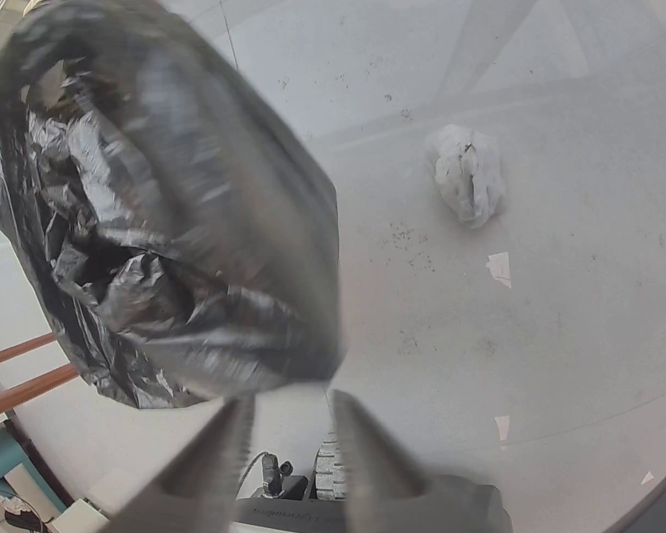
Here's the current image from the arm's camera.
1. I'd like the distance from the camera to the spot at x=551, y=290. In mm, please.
326mm from the camera.
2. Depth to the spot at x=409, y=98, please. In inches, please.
Around 12.0in.
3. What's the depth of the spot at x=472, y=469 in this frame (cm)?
Close to 42.0cm.
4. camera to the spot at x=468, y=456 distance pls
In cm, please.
41.4cm.
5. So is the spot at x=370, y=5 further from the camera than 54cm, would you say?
no
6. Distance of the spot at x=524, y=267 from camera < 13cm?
no
